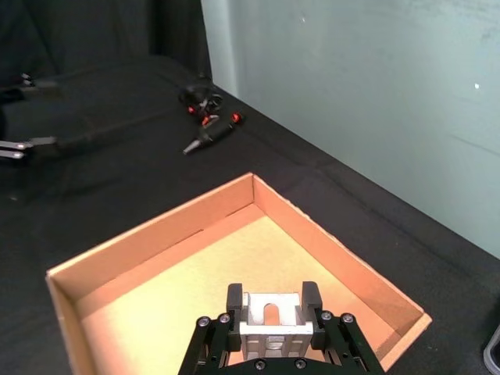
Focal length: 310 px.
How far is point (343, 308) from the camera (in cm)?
25.0
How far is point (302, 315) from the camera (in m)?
0.143
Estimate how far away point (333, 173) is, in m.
0.379
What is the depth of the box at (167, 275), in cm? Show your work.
Physical span: about 25.0 cm
Edges: (47, 278), (373, 271)
Span in the image = sqrt((373 - 47)^2 + (278 - 271)^2) = 326 px
Distance from the camera = focal length * physical span / span in the image = 310 * 25.0 / 326 = 23.8 cm
